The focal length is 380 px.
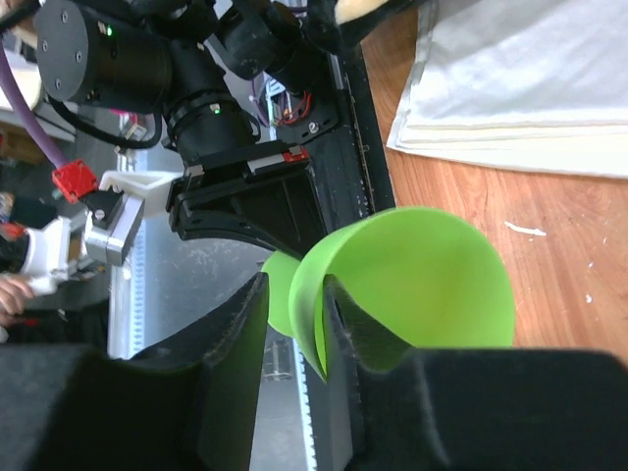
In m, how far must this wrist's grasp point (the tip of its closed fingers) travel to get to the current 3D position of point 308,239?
0.139

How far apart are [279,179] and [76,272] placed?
0.798 m

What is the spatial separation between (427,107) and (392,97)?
2.77 inches

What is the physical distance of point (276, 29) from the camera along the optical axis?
41.0cm

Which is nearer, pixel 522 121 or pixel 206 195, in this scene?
pixel 206 195

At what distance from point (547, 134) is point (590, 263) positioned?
110mm

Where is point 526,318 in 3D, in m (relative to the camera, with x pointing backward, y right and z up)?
(-0.313, 0.178, -0.071)

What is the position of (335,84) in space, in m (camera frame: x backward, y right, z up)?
(-0.493, 0.031, 0.192)

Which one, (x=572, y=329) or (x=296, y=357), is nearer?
(x=572, y=329)

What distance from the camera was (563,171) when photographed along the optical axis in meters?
0.310

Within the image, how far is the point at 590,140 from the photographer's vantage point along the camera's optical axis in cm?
29.7

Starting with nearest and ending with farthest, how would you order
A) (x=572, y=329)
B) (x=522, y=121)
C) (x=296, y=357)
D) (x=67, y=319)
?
(x=572, y=329), (x=522, y=121), (x=296, y=357), (x=67, y=319)

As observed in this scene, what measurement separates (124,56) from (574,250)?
1.162 ft

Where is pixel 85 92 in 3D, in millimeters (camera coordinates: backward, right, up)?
(-225, -134, 84)

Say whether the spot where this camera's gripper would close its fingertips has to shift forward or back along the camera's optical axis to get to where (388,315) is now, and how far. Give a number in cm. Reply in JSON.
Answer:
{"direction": "forward", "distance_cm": 3.9}

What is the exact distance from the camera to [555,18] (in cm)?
33.4

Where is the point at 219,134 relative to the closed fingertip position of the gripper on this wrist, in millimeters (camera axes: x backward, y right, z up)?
(-122, -59, 89)

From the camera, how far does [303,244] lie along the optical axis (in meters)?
0.284

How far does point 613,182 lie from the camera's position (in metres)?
0.295

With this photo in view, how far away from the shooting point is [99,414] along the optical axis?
3.7cm

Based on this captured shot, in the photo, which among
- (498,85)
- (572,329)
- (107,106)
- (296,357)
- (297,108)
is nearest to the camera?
(107,106)

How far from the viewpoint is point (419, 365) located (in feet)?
0.107

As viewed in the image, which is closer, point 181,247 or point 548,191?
point 548,191

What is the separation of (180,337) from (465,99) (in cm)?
36.3

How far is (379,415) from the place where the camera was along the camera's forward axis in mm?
49

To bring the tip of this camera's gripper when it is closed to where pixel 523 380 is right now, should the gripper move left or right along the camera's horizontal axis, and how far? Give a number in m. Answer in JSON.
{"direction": "right", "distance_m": 0.024}

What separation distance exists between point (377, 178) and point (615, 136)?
21.7 cm
